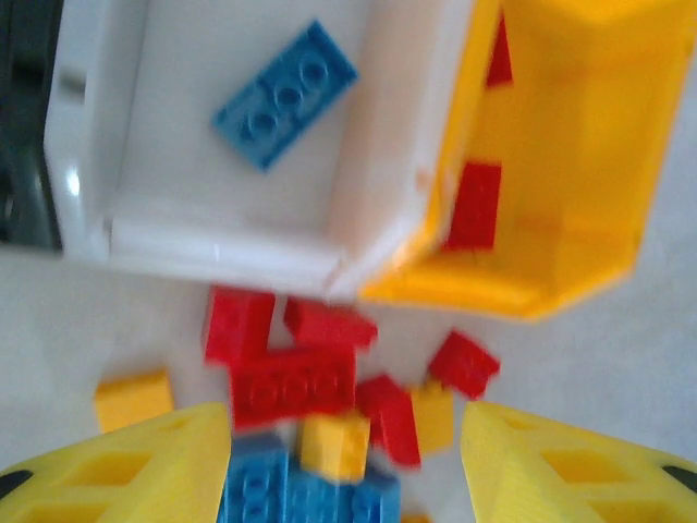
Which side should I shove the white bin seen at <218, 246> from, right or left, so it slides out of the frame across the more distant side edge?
left
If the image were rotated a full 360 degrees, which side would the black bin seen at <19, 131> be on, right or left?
left
